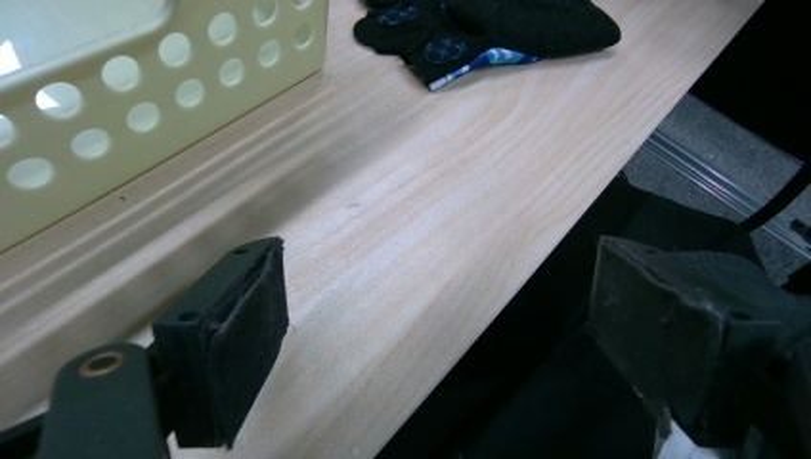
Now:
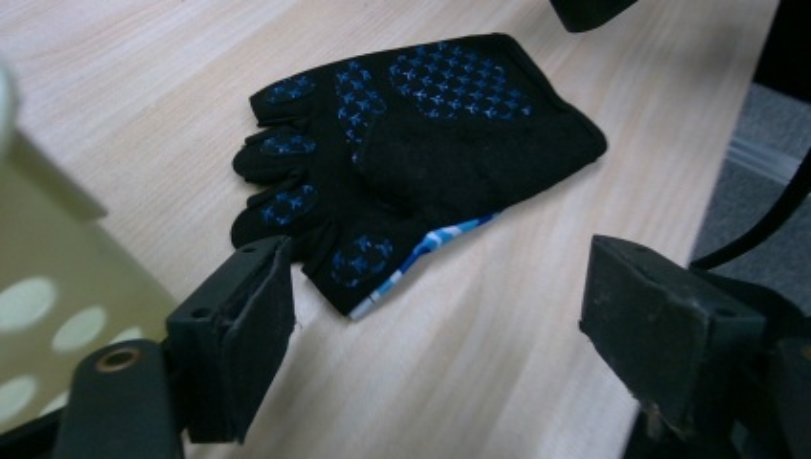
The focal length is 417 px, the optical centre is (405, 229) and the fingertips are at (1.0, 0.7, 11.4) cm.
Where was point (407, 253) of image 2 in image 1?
[475, 56]
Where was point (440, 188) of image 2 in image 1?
[503, 22]
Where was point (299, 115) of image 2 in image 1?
out of view
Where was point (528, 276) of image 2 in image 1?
[550, 99]
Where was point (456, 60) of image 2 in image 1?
out of view
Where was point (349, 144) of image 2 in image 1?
out of view
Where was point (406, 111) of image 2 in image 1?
out of view
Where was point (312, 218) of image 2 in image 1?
[413, 25]
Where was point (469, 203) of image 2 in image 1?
[519, 38]
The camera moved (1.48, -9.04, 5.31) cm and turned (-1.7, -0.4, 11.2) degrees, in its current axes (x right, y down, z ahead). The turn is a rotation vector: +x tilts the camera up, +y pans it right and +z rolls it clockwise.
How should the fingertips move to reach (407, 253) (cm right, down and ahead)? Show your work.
Same point in image 1: (475, 56)
Lens distortion: small
Corrected for the turn = (475, 56) rotated by (1.7, 0.4, -11.2) degrees = (442, 30)
Parallax in y = 30 - 253 = -223 px
Pixels from centre = 30 - 229 = -199 px
Depth = (focal length * move down - pixels from centre * move ahead) / parallax = (417 * (-9.04) - (-199) * 5.31) / (-223) = (-3769.68 - (-1056.69)) / (-223) = -2712.99 / (-223) = 12.2 cm
Right of the camera = (x - centre x) * depth / focal length = (407 - 405) * 12.2 / 417 = 0.1 cm
Down from the camera = (y - centre y) * depth / focal length = (253 - 229) * 12.2 / 417 = 0.7 cm
Offset = (right, down, depth) - fingertips = (0.1, 0.7, 12.2) - (1.0, 0.7, 11.4) = (-0.9, 0.0, 0.8) cm
Would closing now pinch that exact spot? maybe
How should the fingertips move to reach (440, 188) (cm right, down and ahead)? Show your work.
Same point in image 1: (503, 22)
Lens distortion: small
Corrected for the turn = (503, 22) rotated by (1.7, 0.4, -11.2) degrees = (464, -10)
Parallax in y = -10 - 188 = -198 px
Pixels from centre = -10 - 229 = -239 px
Depth = (focal length * move down - pixels from centre * move ahead) / parallax = (417 * (-9.04) - (-239) * 5.31) / (-198) = (-3769.68 - (-1269.09)) / (-198) = -2500.59 / (-198) = 12.6 cm
Right of the camera = (x - centre x) * depth / focal length = (440 - 405) * 12.6 / 417 = 1.1 cm
Down from the camera = (y - centre y) * depth / focal length = (188 - 229) * 12.6 / 417 = -1.2 cm
Offset = (right, down, depth) - fingertips = (1.1, -1.2, 12.6) - (1.0, 0.7, 11.4) = (0.1, -1.9, 1.2) cm
Would closing now pinch that exact spot? no
